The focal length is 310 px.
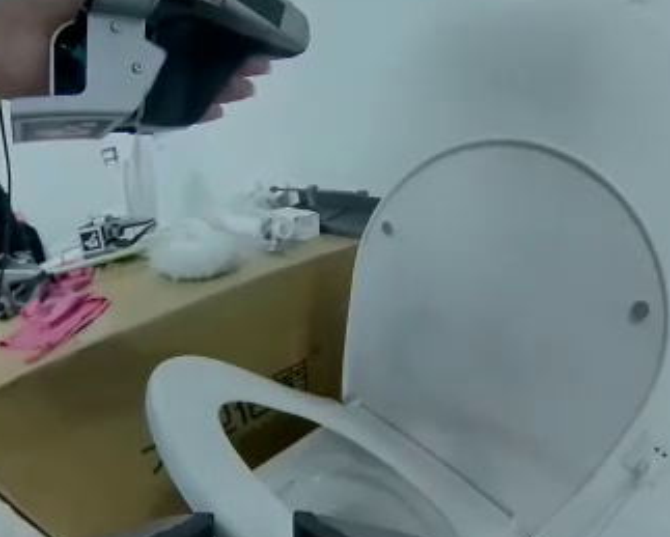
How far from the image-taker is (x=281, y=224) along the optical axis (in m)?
0.61

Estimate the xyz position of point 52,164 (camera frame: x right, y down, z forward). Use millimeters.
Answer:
(-2215, -1050, 2007)

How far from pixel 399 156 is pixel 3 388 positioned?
0.71m

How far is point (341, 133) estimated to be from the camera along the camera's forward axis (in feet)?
2.31

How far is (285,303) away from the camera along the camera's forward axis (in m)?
0.50

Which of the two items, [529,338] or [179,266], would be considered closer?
[529,338]

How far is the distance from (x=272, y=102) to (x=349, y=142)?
280 millimetres

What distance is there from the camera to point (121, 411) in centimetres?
31.9

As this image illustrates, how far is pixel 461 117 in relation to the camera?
1.714ft

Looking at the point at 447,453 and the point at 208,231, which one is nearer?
the point at 447,453

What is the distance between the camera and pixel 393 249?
0.41 meters

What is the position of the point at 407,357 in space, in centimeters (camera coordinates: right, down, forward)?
(10.0, 11.4, 41.7)

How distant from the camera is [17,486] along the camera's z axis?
0.679 ft

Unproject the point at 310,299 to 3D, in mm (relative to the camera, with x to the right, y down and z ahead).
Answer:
(-41, 51, 535)

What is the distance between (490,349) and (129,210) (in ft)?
4.27

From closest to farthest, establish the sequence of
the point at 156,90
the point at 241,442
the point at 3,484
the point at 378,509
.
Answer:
the point at 156,90, the point at 3,484, the point at 378,509, the point at 241,442

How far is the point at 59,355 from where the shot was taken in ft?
0.85

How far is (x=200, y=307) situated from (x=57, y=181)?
9.170 feet

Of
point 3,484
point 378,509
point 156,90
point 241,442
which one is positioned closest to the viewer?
point 156,90

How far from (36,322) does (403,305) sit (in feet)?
1.73

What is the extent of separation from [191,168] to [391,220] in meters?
1.10

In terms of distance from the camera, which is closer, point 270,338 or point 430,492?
point 430,492

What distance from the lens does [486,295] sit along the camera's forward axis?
0.34 meters
